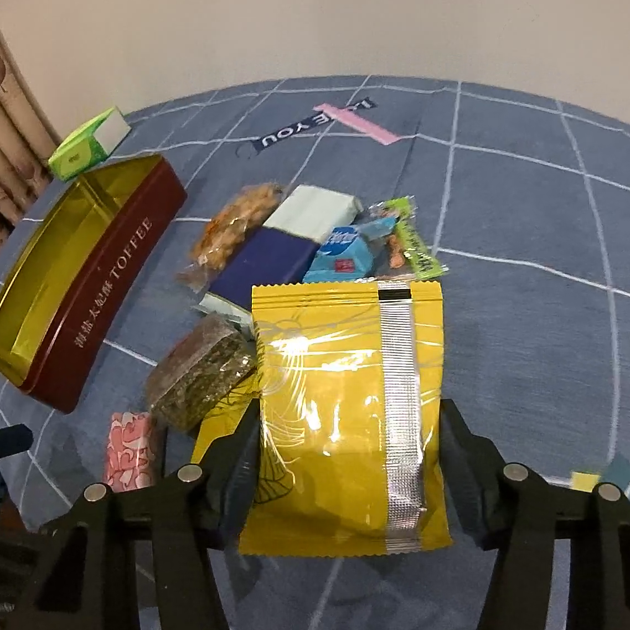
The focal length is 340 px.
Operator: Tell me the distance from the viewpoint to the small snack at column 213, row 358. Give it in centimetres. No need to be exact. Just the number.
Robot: 16
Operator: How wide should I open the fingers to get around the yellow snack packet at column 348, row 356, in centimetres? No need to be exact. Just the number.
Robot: 6
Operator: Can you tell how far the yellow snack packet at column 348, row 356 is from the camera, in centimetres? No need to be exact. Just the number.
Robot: 11
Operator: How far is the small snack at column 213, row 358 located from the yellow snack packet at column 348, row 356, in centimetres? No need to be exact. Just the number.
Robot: 8
